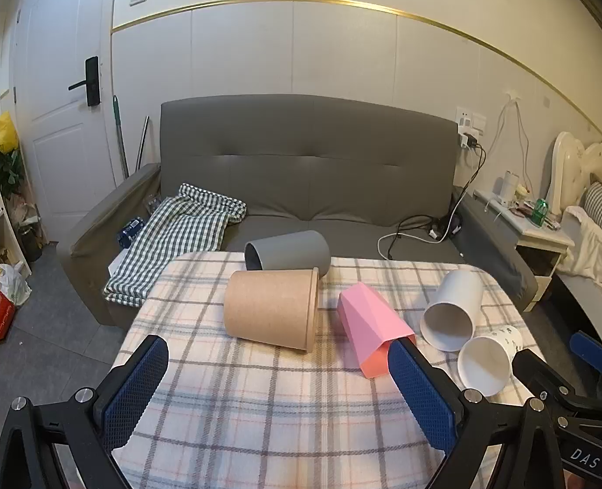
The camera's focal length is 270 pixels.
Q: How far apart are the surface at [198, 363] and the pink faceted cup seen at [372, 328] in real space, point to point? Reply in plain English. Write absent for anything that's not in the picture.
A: Approximately 18.2 cm.
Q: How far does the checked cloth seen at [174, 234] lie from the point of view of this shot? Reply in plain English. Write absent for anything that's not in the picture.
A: About 73.4 cm from the camera.
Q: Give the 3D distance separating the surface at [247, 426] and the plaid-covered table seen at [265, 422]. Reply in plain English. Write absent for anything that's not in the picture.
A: Roughly 1.7 cm in a straight line.
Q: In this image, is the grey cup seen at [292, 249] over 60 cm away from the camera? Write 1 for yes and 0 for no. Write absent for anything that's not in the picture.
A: 0
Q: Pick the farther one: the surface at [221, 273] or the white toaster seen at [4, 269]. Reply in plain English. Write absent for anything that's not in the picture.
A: absent
